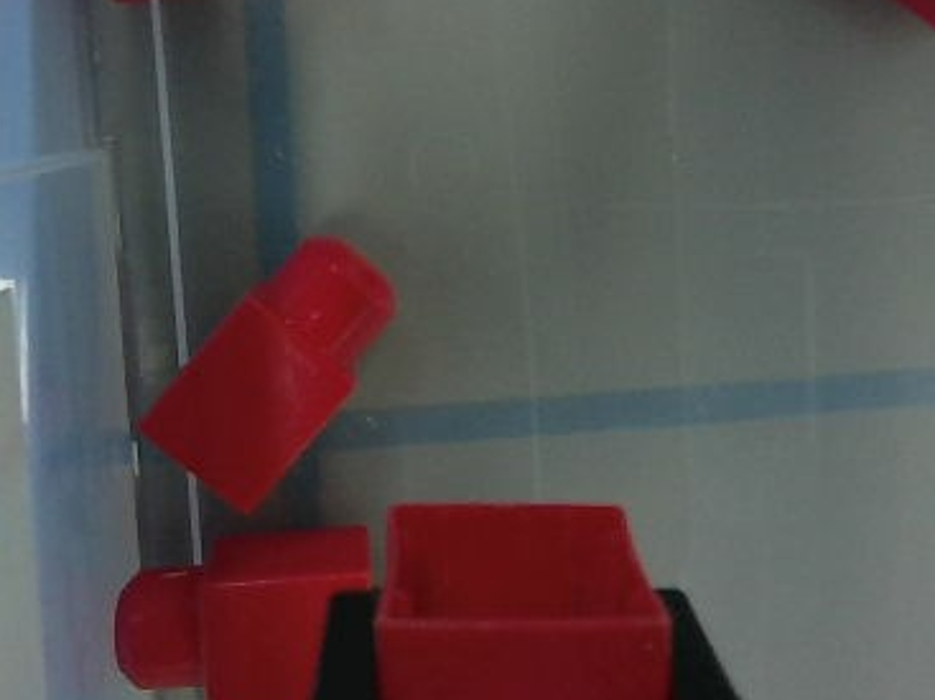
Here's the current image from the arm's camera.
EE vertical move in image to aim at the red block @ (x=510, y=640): up
